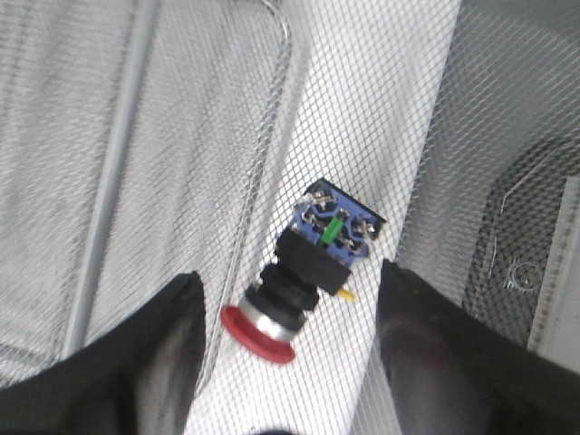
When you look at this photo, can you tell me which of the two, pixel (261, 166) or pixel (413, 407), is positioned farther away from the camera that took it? Pixel (261, 166).
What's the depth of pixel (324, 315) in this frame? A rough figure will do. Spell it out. Twelve inches.
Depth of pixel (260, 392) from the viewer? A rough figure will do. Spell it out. Twelve inches.
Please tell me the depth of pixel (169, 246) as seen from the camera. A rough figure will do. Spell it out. Twelve inches.
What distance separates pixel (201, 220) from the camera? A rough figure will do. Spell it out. Twelve inches.
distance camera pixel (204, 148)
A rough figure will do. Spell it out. Twelve inches.
